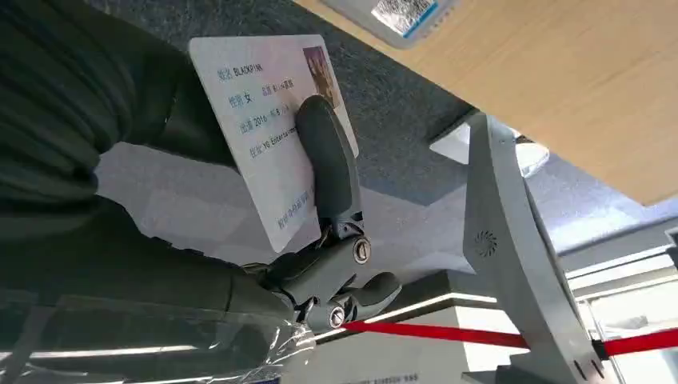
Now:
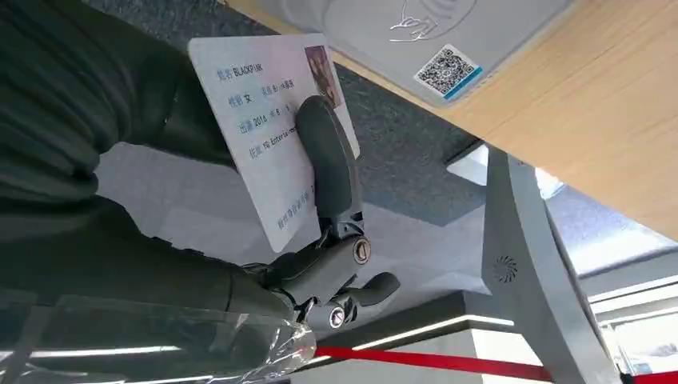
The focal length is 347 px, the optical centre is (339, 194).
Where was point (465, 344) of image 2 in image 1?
[450, 321]
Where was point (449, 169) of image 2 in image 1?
[432, 147]
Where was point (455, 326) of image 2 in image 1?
[440, 304]
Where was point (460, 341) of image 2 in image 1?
[445, 318]
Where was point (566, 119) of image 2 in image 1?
[528, 70]
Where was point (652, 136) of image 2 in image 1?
[610, 89]
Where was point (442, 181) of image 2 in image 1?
[426, 160]
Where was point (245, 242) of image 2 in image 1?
[230, 224]
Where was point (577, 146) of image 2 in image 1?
[540, 98]
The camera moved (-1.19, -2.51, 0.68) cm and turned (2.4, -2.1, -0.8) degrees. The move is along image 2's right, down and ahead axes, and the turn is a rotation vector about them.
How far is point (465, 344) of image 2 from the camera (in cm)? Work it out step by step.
Match in image 1: (450, 321)
Lens distortion: small
Corrected for the turn = (450, 321) rotated by (-2.4, 2.1, 0.8) degrees = (464, 341)
Parallax in y = 341 - 344 = -3 px, too small to triangulate
Depth ~ 287.0 cm
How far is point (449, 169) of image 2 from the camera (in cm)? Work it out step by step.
Match in image 1: (432, 147)
Lens distortion: small
Corrected for the turn = (432, 147) rotated by (-2.4, 2.1, 0.8) degrees = (446, 163)
Parallax in y = 163 - 169 = -6 px, too small to triangulate
Depth ~ 150.0 cm
